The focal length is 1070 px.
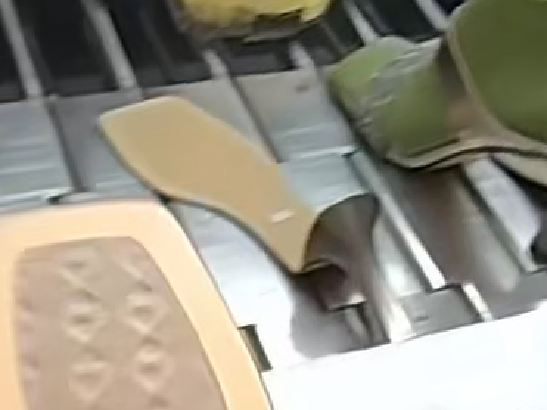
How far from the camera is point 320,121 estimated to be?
71.9 centimetres

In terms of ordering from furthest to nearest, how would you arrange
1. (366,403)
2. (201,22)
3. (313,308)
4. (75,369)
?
(201,22), (313,308), (366,403), (75,369)

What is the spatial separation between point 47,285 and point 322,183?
1.201ft

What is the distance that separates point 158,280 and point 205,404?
4.2 cm

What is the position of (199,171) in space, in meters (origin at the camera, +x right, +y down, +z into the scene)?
(-0.045, -0.020, 0.649)

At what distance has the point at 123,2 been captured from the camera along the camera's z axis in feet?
3.55

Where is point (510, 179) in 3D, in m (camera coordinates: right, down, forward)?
(0.154, -0.017, 0.695)

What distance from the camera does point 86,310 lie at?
0.32 meters

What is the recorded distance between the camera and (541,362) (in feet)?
1.66

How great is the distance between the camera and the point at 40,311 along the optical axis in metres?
0.31

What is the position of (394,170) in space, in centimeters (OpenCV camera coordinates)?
(7.7, -2.2, 67.9)

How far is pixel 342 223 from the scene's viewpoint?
0.56 meters

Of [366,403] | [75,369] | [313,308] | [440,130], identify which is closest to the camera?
[75,369]

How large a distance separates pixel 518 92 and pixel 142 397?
0.35 m

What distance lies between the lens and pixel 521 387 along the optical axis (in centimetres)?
49.0

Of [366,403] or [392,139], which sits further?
[392,139]

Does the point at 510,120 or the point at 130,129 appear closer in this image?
the point at 510,120

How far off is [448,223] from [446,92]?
0.327 feet

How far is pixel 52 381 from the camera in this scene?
30.4cm

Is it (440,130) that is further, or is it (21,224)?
(440,130)

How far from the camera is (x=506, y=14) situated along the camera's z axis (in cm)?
58.3

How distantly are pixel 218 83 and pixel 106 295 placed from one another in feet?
1.40

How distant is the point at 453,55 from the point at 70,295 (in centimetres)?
35.9
